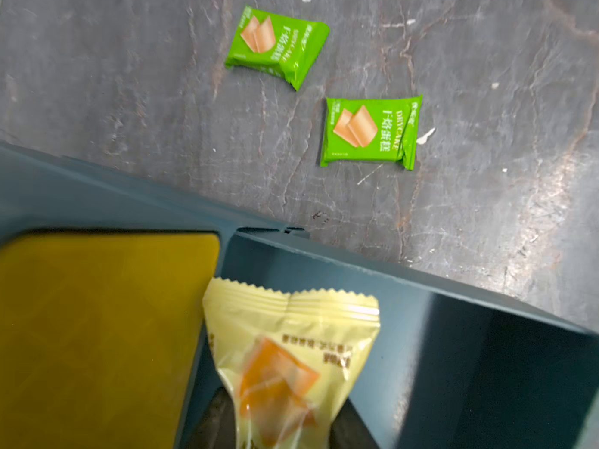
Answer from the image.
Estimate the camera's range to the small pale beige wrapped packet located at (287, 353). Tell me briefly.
It's 80 millimeters away.
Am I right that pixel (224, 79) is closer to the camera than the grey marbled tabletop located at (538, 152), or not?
nope
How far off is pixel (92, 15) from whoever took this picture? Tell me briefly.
It's 306 millimeters away.
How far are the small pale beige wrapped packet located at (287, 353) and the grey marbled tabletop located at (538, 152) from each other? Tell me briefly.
Estimated: 234 millimeters.
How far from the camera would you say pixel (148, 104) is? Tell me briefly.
290 millimeters or so.
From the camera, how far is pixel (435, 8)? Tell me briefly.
233 millimeters, roughly.
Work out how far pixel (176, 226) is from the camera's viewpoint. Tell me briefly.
76 millimeters or so.
